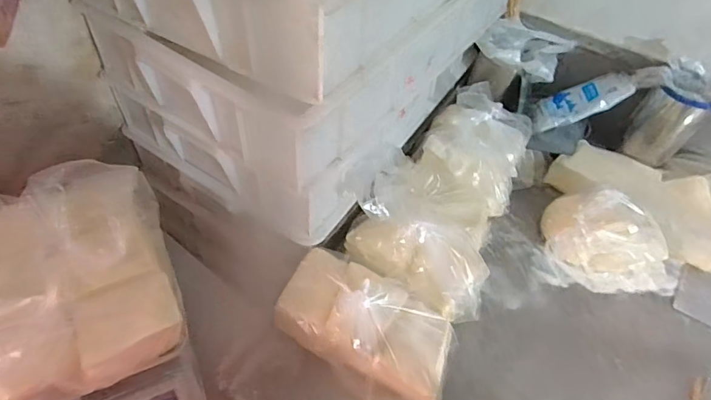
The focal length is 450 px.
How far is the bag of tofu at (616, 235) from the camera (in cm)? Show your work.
Edge pixels: (544, 241), (666, 241)
Real span ≈ 18.8 cm
Apparent span = 666 - 544 = 122 px
Depth = focal length * real span / apparent span = 450 * 18.8 / 122 = 69.3 cm
